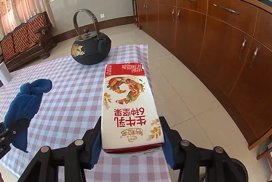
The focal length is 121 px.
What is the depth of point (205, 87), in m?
0.871
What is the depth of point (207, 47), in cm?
72.1
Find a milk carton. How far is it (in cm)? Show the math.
Location: (130, 107)
Endpoints: (101, 109), (155, 106)
Size in pixels = √((155 − 101)² + (109 − 106)²) = 54 px
Physical size ≈ 4.8 cm
Depth = focal length × physical size ÷ size in pixels = 121 × 4.8 ÷ 54 = 10.8 cm
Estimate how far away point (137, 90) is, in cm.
11.9
